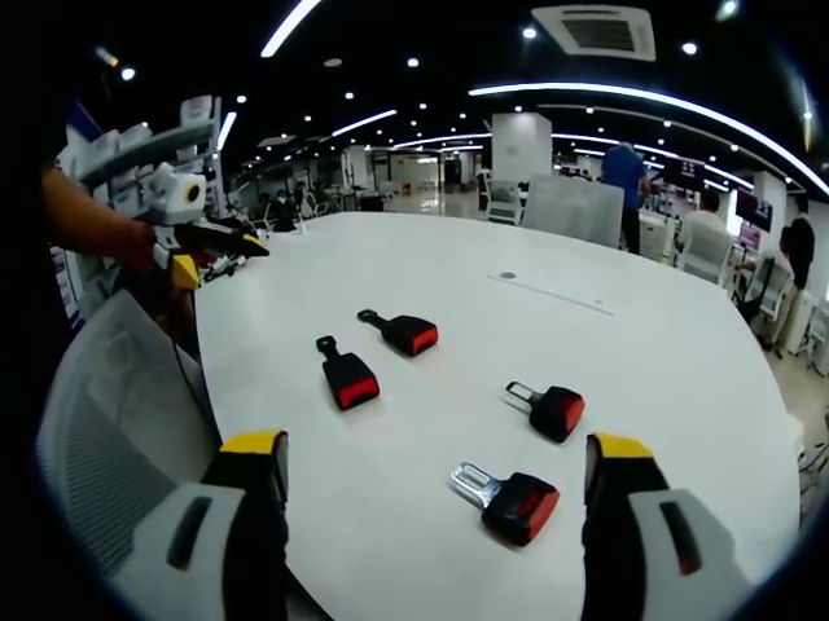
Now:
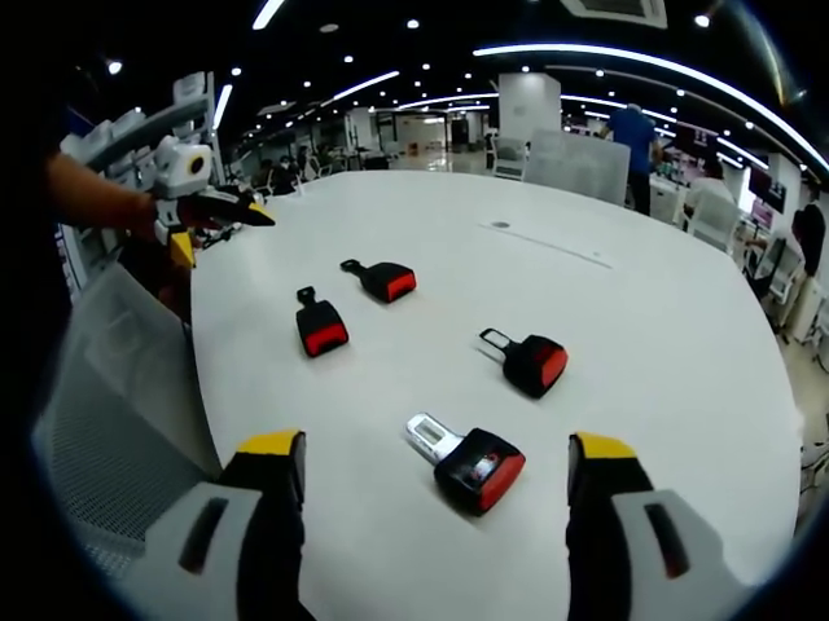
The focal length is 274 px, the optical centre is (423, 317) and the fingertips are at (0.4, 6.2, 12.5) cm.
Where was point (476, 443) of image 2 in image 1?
[517, 485]
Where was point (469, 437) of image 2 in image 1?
[510, 481]
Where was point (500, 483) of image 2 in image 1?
[542, 516]
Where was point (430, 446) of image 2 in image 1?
[475, 492]
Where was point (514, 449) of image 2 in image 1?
[551, 487]
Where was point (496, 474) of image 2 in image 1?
[539, 509]
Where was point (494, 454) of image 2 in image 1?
[535, 493]
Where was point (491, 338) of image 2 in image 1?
[516, 390]
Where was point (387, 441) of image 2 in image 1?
[431, 490]
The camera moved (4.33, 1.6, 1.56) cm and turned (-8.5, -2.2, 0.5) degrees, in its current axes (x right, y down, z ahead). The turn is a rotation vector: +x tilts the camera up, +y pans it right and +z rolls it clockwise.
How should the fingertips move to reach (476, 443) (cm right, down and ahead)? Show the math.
In image 1: (517, 485)
Lens distortion: too large to triangulate
Estimated depth ≈ 16.5 cm
Right of the camera ≈ 3.4 cm
Down from the camera ≈ 8.4 cm
Offset = (right, down, depth) − fingertips = (3.4, 8.4, 16.5) − (0.4, 6.2, 12.5) = (3.0, 2.2, 4.0) cm
If I closed now, would that point be between the fingertips? no
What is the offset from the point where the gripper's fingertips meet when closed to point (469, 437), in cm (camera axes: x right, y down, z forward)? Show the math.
In image 1: (510, 481)
Lens distortion: too large to triangulate
Estimated depth ≈ 17.1 cm
Right of the camera ≈ 3.1 cm
Down from the camera ≈ 8.2 cm
Offset = (right, down, depth) − fingertips = (3.1, 8.2, 17.1) − (0.4, 6.2, 12.5) = (2.7, 2.0, 4.6) cm
If I closed now, would that point be between the fingertips? no
